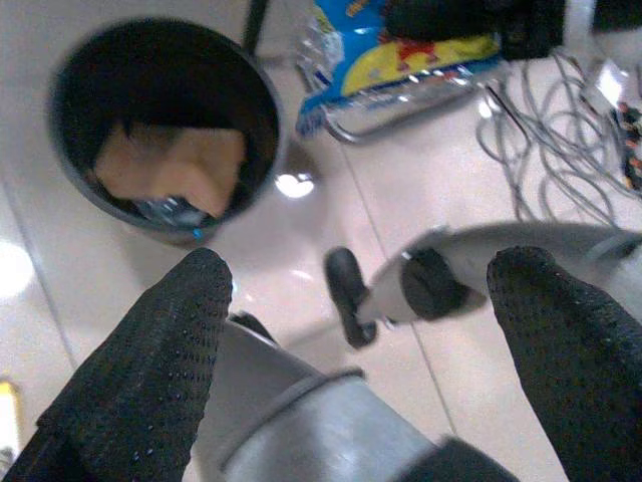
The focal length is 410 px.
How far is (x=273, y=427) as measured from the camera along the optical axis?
6.32 inches

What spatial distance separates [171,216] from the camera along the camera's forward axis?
0.618 metres

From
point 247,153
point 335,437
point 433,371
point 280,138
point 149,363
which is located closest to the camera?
point 149,363

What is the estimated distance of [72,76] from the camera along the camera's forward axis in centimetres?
43.0

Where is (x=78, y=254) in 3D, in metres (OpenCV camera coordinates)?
(-0.389, 0.023, 0.615)

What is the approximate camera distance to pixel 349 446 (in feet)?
0.485

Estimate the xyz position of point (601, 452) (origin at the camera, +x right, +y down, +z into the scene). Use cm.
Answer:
(4.4, 3.4, 6.4)

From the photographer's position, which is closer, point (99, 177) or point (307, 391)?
point (307, 391)

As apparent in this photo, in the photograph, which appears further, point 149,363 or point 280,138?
point 280,138

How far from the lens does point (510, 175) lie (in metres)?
0.935

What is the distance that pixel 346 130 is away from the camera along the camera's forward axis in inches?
30.92

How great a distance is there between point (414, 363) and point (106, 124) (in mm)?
660

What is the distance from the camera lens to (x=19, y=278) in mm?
583

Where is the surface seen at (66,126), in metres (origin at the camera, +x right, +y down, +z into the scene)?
(-0.288, -0.124, 0.433)

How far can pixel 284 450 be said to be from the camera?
0.504 ft

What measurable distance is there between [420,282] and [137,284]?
0.452 metres

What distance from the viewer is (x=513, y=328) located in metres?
0.091

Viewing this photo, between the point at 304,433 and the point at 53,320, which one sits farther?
the point at 53,320

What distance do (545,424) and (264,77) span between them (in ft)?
1.653

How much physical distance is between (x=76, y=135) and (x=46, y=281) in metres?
0.263

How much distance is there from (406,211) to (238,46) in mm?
461

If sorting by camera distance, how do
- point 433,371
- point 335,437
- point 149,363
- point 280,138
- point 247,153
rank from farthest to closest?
point 433,371, point 247,153, point 280,138, point 335,437, point 149,363

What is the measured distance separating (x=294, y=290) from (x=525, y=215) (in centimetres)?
58.0
